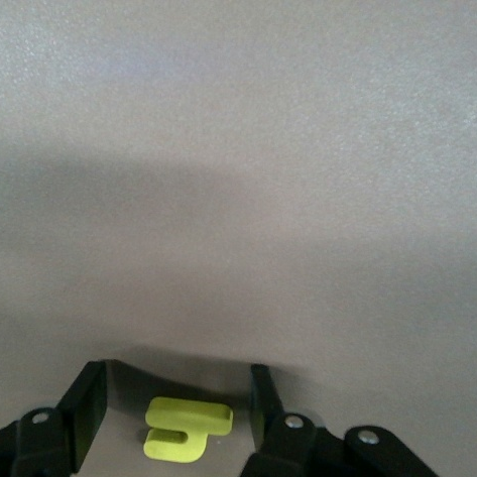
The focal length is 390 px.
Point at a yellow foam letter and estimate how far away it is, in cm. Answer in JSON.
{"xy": [187, 428], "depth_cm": 14.7}
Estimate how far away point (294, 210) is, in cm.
13.6
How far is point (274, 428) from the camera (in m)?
0.11
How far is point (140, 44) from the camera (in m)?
0.13
